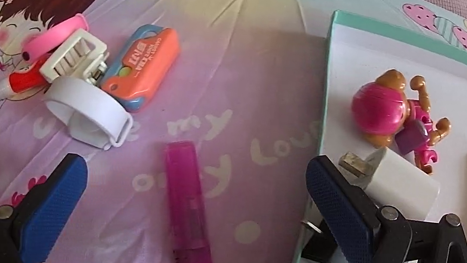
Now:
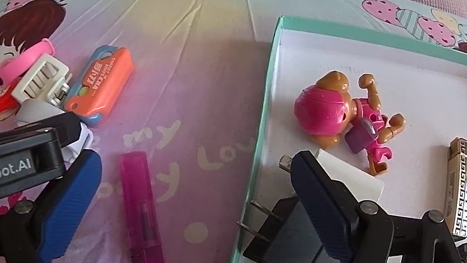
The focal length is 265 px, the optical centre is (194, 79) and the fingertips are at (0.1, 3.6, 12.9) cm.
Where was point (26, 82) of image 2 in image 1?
[57, 58]
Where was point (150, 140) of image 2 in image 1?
[198, 129]
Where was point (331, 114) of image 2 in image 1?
[390, 112]
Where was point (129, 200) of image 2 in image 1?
[175, 194]
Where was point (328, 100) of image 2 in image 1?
[388, 97]
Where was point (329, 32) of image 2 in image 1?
[380, 31]
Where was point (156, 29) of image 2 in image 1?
[201, 14]
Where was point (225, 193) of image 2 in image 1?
[280, 190]
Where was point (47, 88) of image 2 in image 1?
[82, 66]
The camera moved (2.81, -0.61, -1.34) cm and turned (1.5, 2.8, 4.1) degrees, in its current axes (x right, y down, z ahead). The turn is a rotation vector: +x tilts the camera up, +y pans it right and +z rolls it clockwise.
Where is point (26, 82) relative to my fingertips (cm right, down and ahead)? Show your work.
Same point in image 1: (57, 58)
Lens distortion: too large to triangulate
Depth: about 19.4 cm
Right of the camera: about -14.3 cm
Down from the camera: about 0.3 cm
From the fingertips = (right, down, depth) - fingertips = (-14.3, 0.3, 19.4) - (0.1, 3.6, 12.9) = (-14.4, -3.3, 6.5) cm
If I closed now, would that point be between the fingertips? no
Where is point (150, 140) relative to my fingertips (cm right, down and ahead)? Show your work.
Same point in image 1: (198, 129)
Lens distortion: small
Corrected for the turn = (198, 129) rotated by (-1.5, -2.8, -4.1) degrees = (189, 136)
Parallax in x = 189 - 150 = 39 px
Pixels from centre = 189 - 194 = -5 px
Depth = (focal length * move right - pixels from centre * move ahead) / parallax = (265 * 2.81 - (-5) * (-1.34)) / 39 = (744.65 - 6.7) / 39 = 737.95 / 39 = 18.9 cm
Right of the camera: about -3.2 cm
Down from the camera: about 4.5 cm
From the fingertips = (right, down, depth) - fingertips = (-3.2, 4.5, 18.9) - (0.1, 3.6, 12.9) = (-3.3, 0.9, 6.0) cm
If I closed now, would that point be between the fingertips? no
